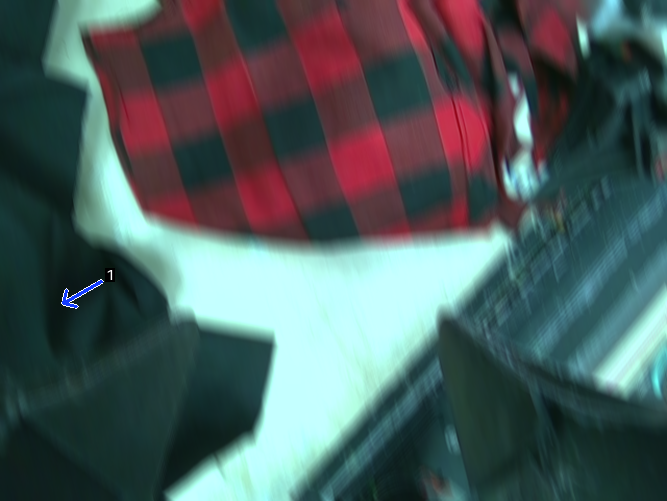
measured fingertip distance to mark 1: 7.1 in
